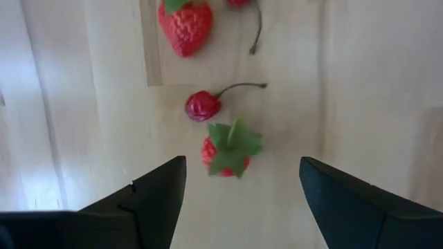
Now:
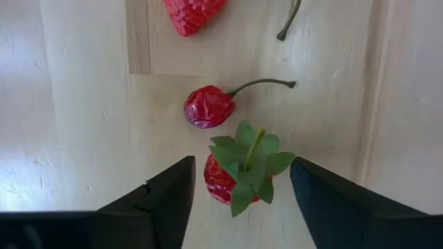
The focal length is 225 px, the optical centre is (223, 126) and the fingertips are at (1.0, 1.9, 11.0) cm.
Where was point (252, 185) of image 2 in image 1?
[234, 159]
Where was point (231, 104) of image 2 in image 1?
[218, 102]
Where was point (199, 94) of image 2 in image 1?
[194, 97]
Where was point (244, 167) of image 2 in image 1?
[227, 145]
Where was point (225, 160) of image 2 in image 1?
[215, 141]
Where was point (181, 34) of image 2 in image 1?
[180, 56]
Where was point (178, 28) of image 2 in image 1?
[178, 52]
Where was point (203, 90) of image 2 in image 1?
[197, 94]
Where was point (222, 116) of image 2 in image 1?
[211, 111]
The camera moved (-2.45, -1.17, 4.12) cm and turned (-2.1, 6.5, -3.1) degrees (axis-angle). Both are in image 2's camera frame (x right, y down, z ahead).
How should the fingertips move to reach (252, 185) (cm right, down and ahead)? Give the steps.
In image 1: (234, 159)
Lens distortion: small
Corrected for the turn = (234, 159) rotated by (2.1, -6.5, 3.1) degrees = (207, 151)
Disparity in x = 207 - 252 = -45 px
Pixels from centre = 207 - 223 = -16 px
Depth = (focal length * move right - pixels from centre * move ahead) / disparity = (225 * (-2.45) - (-16) * 4.12) / (-45) = (-551.25 - (-65.92)) / (-45) = -485.33 / (-45) = 10.8 cm
Right of the camera = (x - centre x) * depth / focal length = (252 - 223) * 10.8 / 225 = 1.4 cm
Down from the camera = (y - centre y) * depth / focal length = (185 - 126) * 10.8 / 225 = 2.8 cm
Offset = (right, down, depth) - fingertips = (1.4, 2.8, 10.8) - (1.0, 1.9, 11.0) = (0.4, 0.9, -0.2) cm
Between the fingers? yes
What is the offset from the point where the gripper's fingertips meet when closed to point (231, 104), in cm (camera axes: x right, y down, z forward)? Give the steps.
In image 1: (218, 102)
Lens distortion: small
Corrected for the turn = (218, 102) rotated by (2.1, -6.5, 3.1) degrees = (194, 92)
Disparity in x = 194 - 231 = -37 px
Pixels from centre = 194 - 223 = -29 px
Depth = (focal length * move right - pixels from centre * move ahead) / disparity = (225 * (-2.45) - (-29) * 4.12) / (-37) = (-551.25 - (-119.48)) / (-37) = -431.77 / (-37) = 11.7 cm
Right of the camera = (x - centre x) * depth / focal length = (231 - 223) * 11.7 / 225 = 0.4 cm
Down from the camera = (y - centre y) * depth / focal length = (104 - 126) * 11.7 / 225 = -1.1 cm
Offset = (right, down, depth) - fingertips = (0.4, -1.1, 11.7) - (1.0, 1.9, 11.0) = (-0.6, -3.0, 0.7) cm
Between the fingers? no
